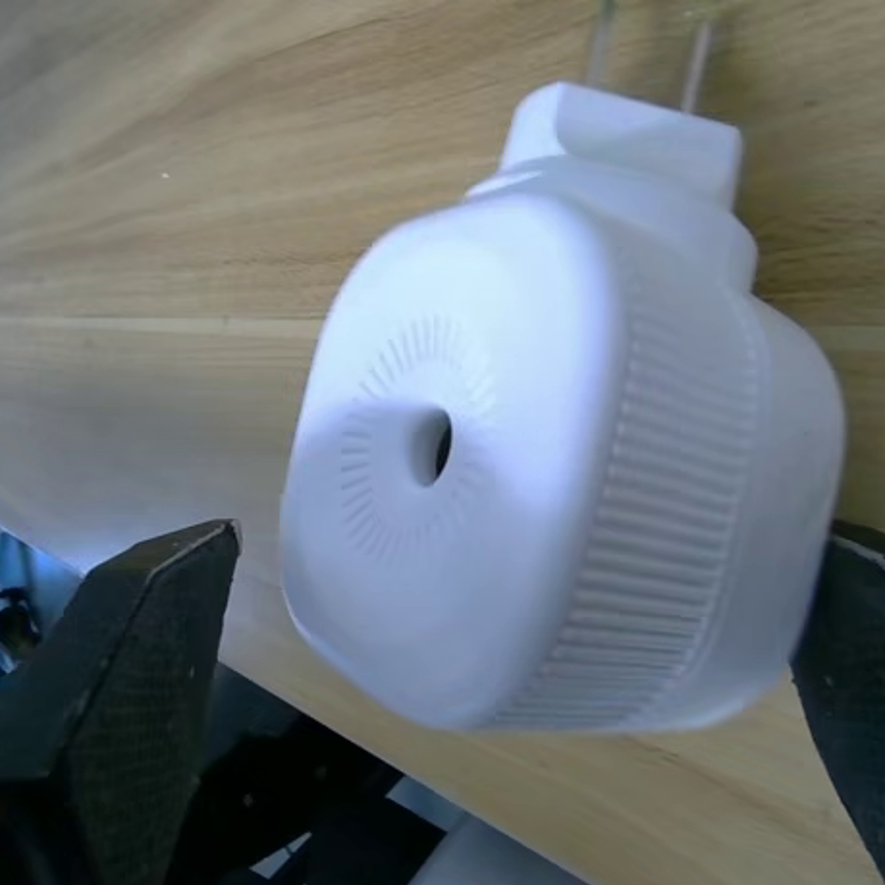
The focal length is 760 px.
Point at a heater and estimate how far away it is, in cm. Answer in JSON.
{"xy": [587, 482], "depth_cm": 7.1}
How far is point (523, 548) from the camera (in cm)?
7.4
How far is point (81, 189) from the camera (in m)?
0.270
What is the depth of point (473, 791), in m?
0.158
